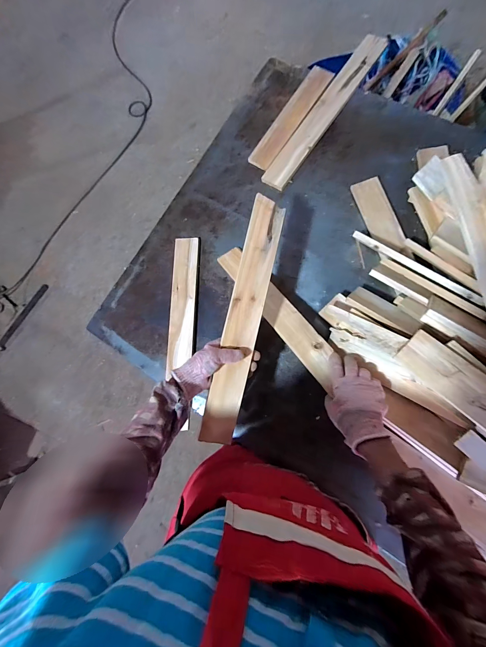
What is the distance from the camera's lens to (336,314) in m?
0.605

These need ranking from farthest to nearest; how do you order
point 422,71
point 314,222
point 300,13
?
point 300,13 > point 422,71 > point 314,222

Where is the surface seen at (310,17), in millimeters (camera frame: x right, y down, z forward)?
(381, -1718, 1552)

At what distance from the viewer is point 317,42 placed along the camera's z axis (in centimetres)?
158.6

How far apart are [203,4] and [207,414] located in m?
2.303

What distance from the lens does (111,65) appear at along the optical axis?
159.2 cm

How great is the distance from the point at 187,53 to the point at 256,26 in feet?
1.367

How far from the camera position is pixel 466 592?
0.285 m

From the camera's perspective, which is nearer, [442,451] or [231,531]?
[231,531]

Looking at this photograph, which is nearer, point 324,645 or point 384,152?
point 324,645

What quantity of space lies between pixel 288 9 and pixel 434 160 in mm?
1709

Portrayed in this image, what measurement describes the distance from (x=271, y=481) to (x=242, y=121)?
0.934 meters

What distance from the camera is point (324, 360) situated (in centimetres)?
57.9

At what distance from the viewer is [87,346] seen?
59.93 inches

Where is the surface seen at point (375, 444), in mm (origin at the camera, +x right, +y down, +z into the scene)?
(216, 197, 452)

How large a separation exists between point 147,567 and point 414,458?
0.509m

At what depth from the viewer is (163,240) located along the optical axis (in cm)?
79.2

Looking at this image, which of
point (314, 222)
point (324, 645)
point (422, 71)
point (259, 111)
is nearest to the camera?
point (324, 645)

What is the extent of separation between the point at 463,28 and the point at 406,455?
78.43 inches

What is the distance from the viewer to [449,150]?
2.284 ft

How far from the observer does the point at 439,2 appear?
1.372 meters

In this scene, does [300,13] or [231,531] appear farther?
[300,13]

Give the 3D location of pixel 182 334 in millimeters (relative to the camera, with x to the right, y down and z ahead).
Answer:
(-162, 30, 737)
